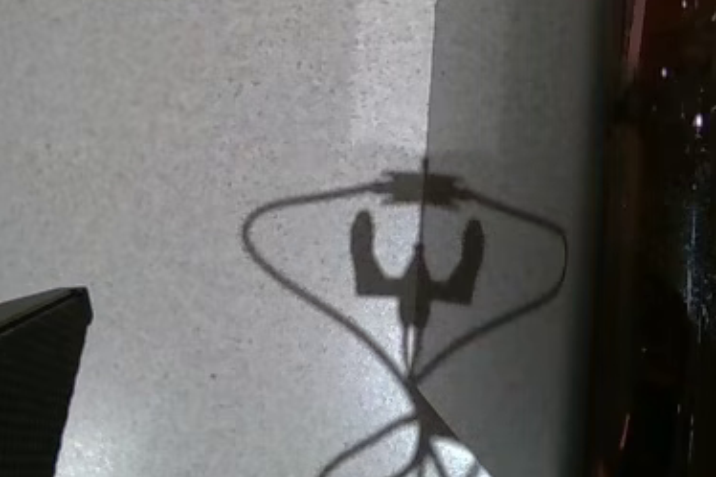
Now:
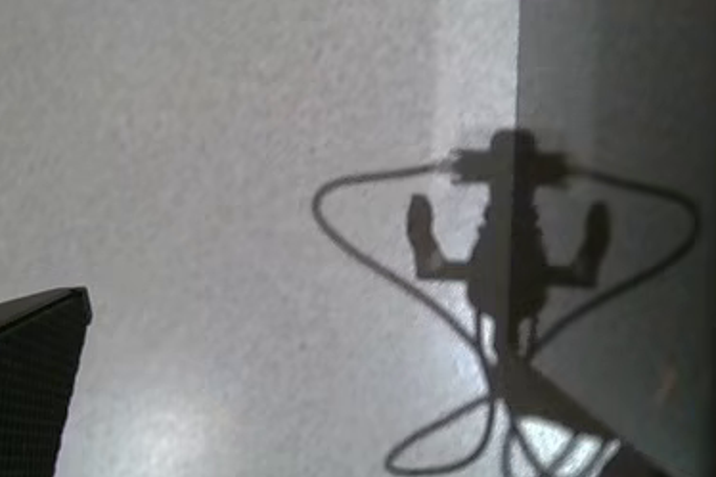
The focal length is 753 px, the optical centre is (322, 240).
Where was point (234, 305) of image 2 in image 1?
[146, 333]
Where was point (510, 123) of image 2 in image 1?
[418, 167]
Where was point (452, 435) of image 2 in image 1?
[355, 466]
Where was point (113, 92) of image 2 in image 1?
[32, 116]
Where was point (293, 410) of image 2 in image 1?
[201, 439]
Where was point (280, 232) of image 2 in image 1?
[194, 263]
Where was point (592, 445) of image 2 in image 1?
out of view
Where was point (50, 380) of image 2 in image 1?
on the gripper
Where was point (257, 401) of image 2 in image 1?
[165, 429]
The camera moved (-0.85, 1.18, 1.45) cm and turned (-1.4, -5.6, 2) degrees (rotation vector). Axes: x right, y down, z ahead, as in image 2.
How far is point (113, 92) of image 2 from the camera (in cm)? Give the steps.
In image 1: (32, 116)
Lens distortion: small
Without the rotation = (32, 116) rotated by (1.4, 5.6, -2) degrees = (108, 110)
Shift in y = 110 − 92 = 18 px
Pixels from centre = 110 − 240 = -130 px
Depth = (focal length × move down − pixels from centre × move ahead) / shift = (753 × 1.18 − (-130) × 1.45) / 18 = (888.54 − (-188.5)) / 18 = 1077.04 / 18 = 59.8 cm
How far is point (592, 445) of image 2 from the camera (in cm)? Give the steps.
In image 1: out of view, so can't triangulate
Estimated depth ≈ 50.6 cm
